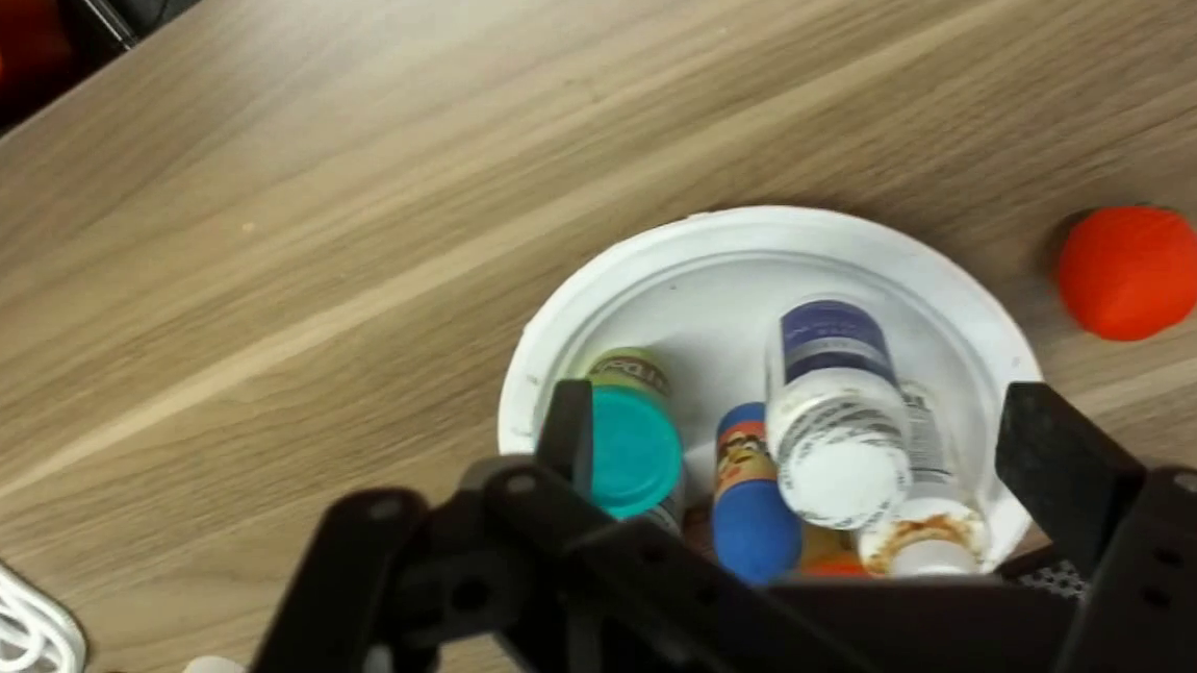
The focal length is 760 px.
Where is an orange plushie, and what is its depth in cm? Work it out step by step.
Location: (1130, 273)
Edge pixels: (1099, 207), (1161, 331)
Span in the image = √((1161 - 1099)² + (331 - 207)²) = 139 px
Actual span ≈ 4.5 cm
Distance = focal length × actual span / span in the image = 760 × 4.5 / 139 = 24.6 cm
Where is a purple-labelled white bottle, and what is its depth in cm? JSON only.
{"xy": [833, 339], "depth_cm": 26.0}
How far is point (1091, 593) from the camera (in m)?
0.086
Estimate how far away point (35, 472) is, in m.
0.380
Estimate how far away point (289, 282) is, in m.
0.318
